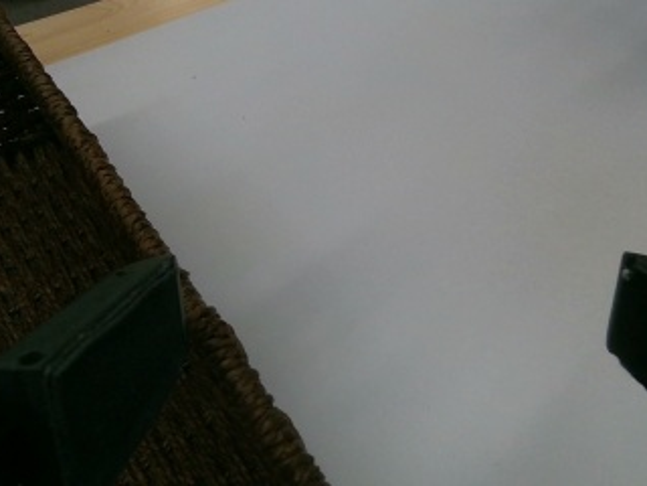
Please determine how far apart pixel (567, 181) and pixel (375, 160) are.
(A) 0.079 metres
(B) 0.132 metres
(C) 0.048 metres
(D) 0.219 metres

B

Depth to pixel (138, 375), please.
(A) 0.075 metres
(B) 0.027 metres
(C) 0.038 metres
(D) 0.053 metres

A

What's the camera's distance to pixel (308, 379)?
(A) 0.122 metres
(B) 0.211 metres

B

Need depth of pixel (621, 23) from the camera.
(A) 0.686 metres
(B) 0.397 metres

B

